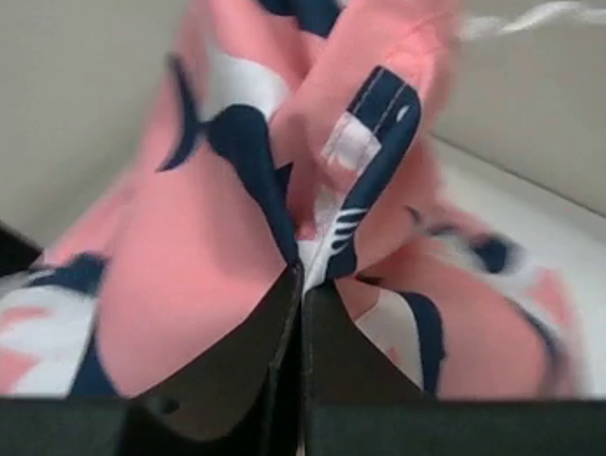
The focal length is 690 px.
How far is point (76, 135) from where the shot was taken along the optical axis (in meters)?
0.918

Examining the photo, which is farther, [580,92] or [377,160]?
[580,92]

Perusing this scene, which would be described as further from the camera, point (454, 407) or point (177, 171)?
point (177, 171)

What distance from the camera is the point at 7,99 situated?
82.4 cm

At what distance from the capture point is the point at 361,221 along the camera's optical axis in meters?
0.132

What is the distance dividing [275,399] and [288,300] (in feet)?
0.131

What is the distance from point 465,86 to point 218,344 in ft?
2.292

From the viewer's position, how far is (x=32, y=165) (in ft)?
2.921

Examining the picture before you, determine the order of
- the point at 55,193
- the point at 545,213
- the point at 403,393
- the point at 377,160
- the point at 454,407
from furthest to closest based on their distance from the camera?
the point at 55,193 → the point at 545,213 → the point at 377,160 → the point at 403,393 → the point at 454,407

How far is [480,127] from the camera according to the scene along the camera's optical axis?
0.780 meters

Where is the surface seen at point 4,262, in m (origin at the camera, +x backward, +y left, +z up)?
(-0.411, 0.174, -0.020)

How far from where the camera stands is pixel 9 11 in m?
0.773

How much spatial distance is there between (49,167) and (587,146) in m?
0.663

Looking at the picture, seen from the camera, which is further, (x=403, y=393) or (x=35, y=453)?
(x=403, y=393)

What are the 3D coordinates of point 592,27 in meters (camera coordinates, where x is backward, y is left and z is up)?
(-0.557, -0.247, 0.170)

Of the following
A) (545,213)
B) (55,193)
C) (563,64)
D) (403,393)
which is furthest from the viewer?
(55,193)

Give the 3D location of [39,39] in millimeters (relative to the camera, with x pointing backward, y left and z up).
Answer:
(-816, 311, 224)

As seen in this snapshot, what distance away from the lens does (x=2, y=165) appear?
33.88 inches

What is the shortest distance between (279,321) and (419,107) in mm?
54

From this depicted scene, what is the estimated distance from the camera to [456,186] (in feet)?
2.665

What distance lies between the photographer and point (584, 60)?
593 millimetres

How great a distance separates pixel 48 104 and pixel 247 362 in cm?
85.1

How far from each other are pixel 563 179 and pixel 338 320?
0.700 meters
